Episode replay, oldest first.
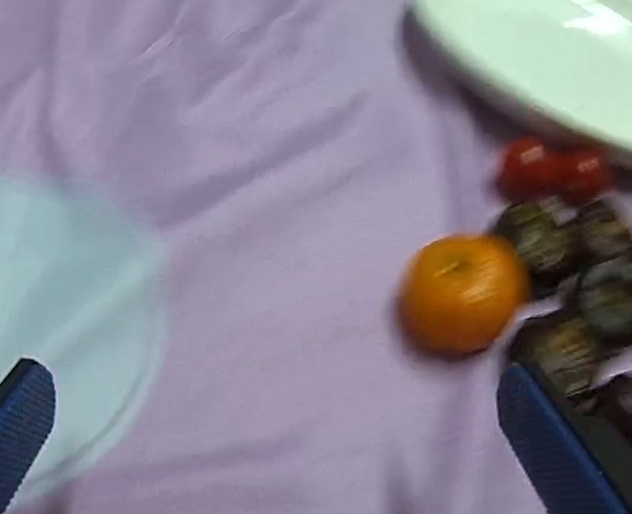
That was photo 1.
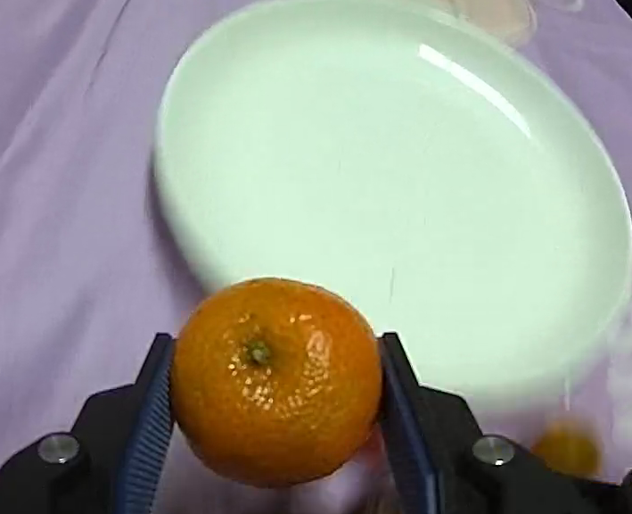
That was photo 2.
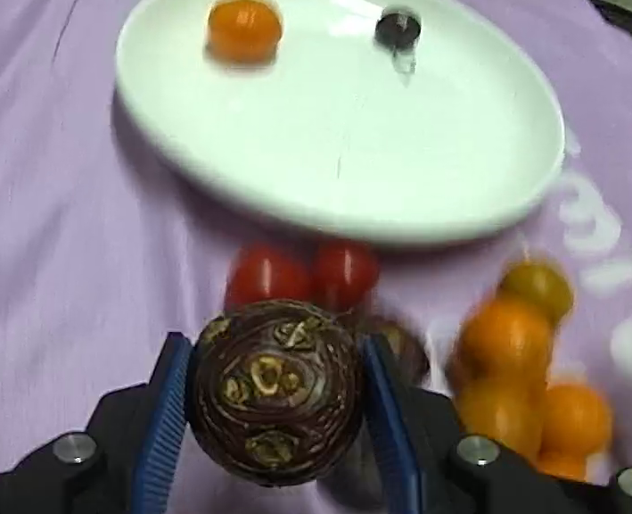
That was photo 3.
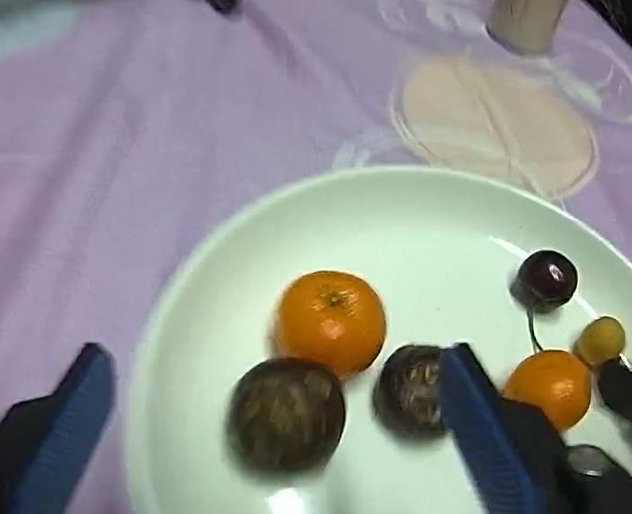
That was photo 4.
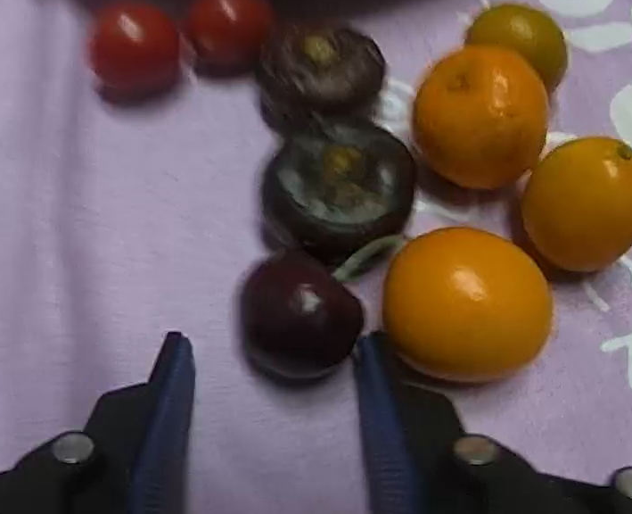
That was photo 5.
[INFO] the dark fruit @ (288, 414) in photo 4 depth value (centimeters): 18.6
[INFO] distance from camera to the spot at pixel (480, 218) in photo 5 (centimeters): 15.5
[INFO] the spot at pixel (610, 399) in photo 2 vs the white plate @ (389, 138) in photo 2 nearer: spot at pixel (610, 399) in photo 2
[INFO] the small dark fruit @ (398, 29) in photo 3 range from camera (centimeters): 34.6
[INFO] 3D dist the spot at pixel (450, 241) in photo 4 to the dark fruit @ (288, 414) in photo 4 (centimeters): 13.5
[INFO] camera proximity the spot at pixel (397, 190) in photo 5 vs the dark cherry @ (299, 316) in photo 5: dark cherry @ (299, 316) in photo 5
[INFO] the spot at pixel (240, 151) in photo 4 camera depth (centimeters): 31.4
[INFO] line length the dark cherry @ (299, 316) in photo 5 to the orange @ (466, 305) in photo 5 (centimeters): 3.5
